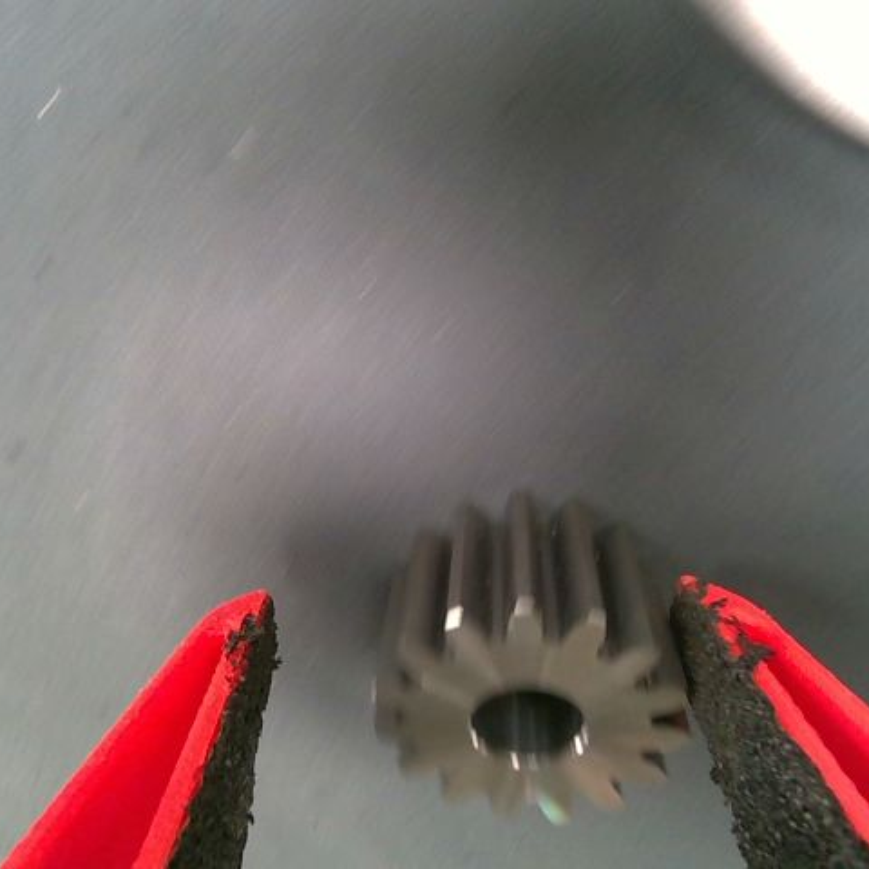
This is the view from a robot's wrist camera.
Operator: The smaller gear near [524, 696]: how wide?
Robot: About 3.7 centimetres.
